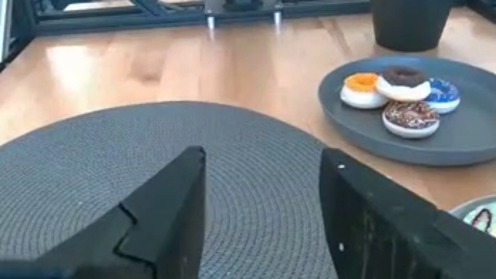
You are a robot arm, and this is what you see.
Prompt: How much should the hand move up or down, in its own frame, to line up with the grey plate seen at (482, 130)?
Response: down: 11.6 cm

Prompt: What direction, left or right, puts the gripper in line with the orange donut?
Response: right

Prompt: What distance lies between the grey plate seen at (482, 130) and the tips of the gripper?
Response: 38.1 cm

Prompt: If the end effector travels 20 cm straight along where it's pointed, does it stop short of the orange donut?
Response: yes

